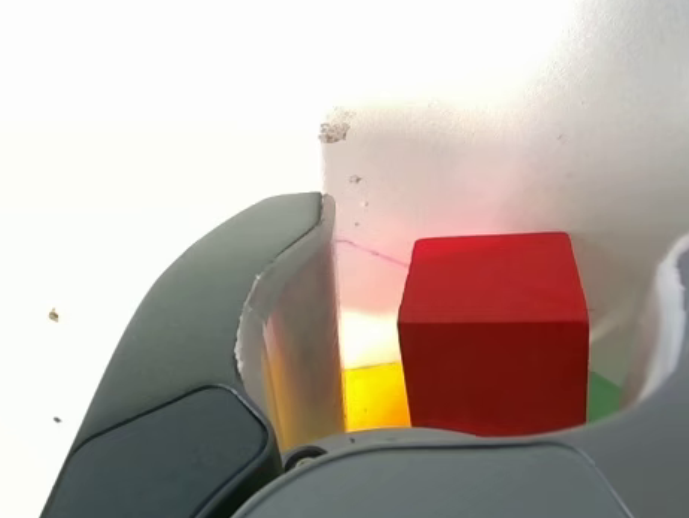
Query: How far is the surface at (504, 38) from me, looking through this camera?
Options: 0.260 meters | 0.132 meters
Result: 0.132 meters
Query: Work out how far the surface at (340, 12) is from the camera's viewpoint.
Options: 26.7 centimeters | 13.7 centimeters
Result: 13.7 centimeters
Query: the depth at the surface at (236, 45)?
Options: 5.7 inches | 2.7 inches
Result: 5.7 inches
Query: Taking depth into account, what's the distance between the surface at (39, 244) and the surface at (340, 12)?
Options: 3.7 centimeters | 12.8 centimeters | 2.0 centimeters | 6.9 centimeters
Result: 12.8 centimeters
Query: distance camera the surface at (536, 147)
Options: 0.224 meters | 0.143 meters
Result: 0.143 meters
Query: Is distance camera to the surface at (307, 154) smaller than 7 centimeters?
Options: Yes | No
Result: No
